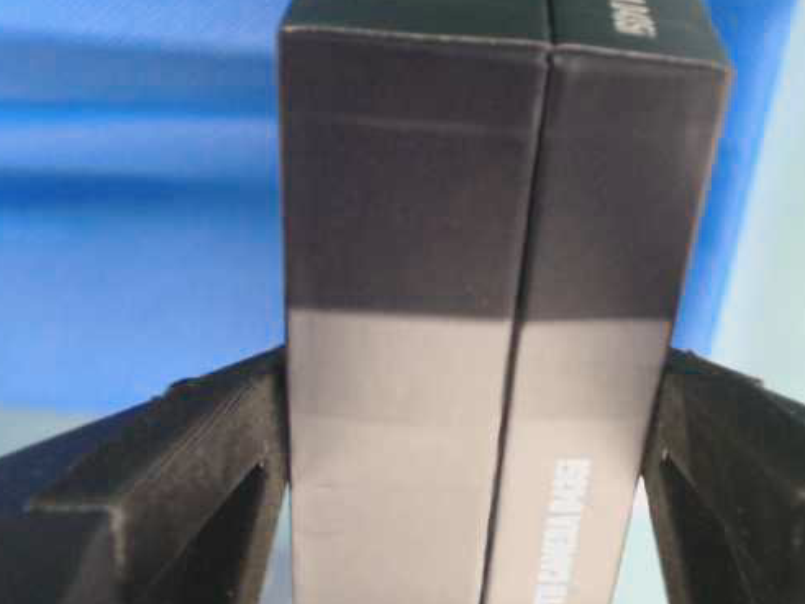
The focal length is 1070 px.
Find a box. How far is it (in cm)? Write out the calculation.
Position in the image: (492, 255)
Edge pixels: (286, 309), (676, 309)
Size in pixels = 676 - 286 = 390 px
Actual size ≈ 4.7 cm
Distance = focal length × actual size / size in pixels = 1070 × 4.7 / 390 = 12.9 cm
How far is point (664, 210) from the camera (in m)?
0.121
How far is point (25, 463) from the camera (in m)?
0.103
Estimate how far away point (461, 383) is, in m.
0.137
